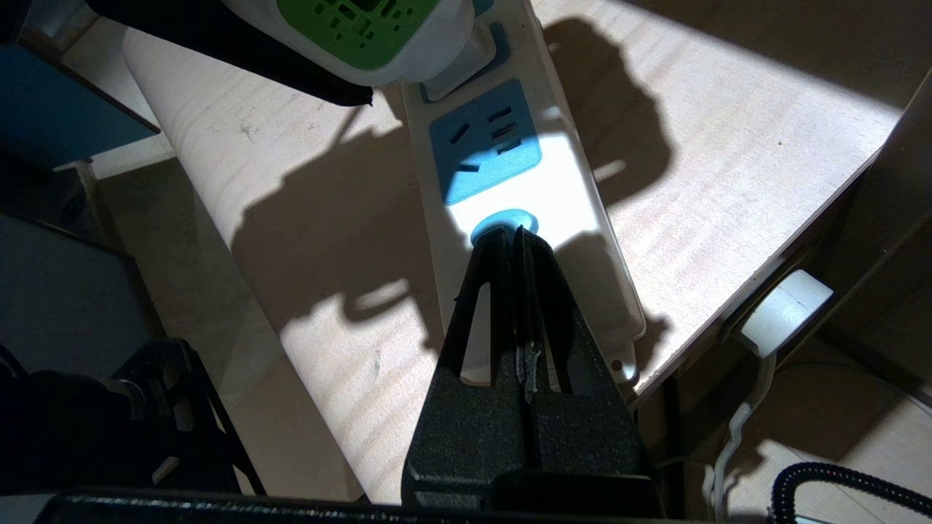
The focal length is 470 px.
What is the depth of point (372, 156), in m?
0.21
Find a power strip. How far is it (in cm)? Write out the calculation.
Position in the image: (499, 157)
Edges: (429, 235), (592, 176)
Span in the image = sqrt((592 - 429)**2 + (235 - 176)**2) = 173 px
Physical span ~ 5.1 cm
Depth = focal length * physical span / span in the image = 470 * 5.1 / 173 = 13.9 cm
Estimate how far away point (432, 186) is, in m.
0.15
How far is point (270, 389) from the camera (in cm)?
107.8
